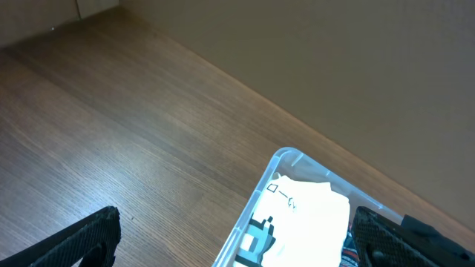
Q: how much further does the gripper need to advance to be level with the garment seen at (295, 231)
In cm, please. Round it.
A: The garment seen at (295, 231) is 13cm ahead.
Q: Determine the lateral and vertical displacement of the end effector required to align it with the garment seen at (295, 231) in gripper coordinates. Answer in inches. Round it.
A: It's 3in to the right and 6in down.
